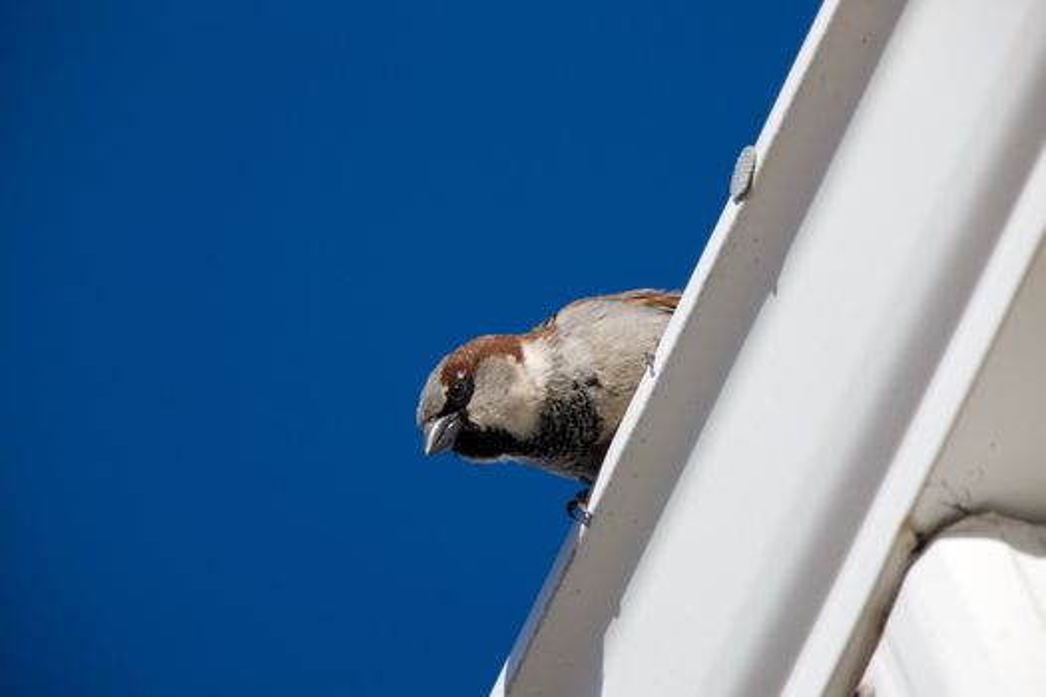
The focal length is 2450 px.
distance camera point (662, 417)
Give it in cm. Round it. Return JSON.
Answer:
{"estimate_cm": 35}
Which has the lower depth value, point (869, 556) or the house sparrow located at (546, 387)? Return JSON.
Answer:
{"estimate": "point (869, 556)"}
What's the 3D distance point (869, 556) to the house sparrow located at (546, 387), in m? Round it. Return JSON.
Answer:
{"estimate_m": 0.22}
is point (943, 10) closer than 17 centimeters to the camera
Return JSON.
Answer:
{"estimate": false}
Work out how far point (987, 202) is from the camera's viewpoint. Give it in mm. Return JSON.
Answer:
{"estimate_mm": 329}
